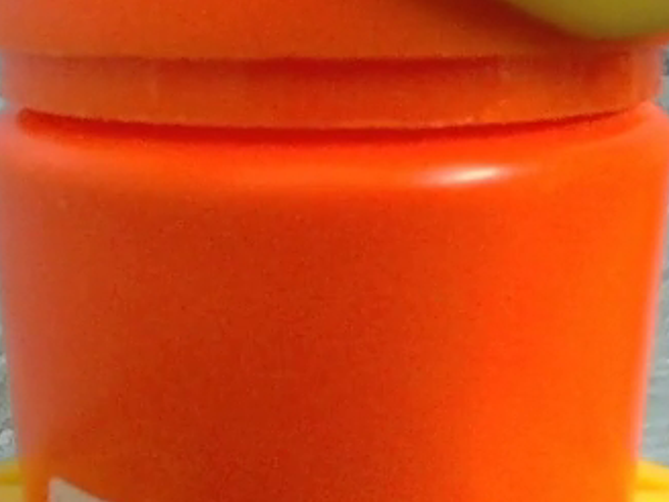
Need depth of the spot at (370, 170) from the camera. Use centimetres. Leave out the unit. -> 4.4
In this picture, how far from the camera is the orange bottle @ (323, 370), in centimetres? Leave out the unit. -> 4.7
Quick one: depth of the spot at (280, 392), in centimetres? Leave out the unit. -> 4.8
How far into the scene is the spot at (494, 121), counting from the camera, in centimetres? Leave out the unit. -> 4.6
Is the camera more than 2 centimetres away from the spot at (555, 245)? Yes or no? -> yes
